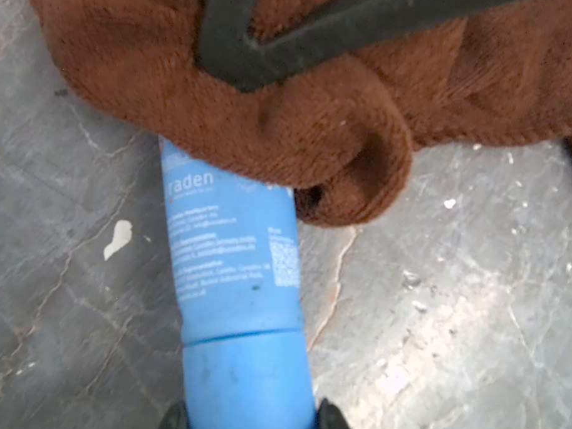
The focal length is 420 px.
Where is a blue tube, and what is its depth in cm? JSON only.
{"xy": [231, 217], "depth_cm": 9.5}
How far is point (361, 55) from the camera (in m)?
0.101
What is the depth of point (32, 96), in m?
0.130
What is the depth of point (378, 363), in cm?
12.5
